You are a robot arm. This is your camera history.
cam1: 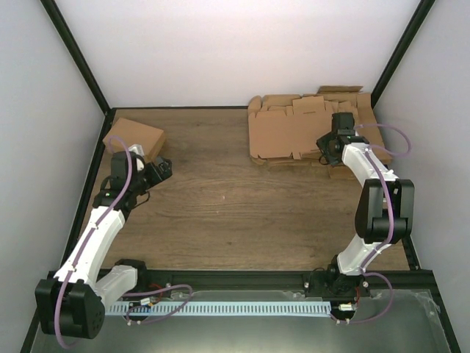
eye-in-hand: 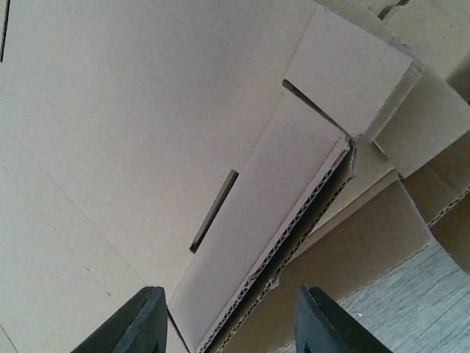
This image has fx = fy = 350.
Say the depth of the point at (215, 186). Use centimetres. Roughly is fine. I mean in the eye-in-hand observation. 16
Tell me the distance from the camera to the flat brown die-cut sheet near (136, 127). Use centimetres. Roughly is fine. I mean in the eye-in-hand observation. 19
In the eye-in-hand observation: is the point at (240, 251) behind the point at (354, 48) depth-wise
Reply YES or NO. YES
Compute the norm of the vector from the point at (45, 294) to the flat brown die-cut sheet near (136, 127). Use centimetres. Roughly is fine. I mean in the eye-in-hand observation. 15
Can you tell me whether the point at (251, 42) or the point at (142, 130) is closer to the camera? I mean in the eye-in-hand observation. point at (251, 42)
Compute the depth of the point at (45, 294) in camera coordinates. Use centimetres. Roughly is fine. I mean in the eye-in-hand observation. 25
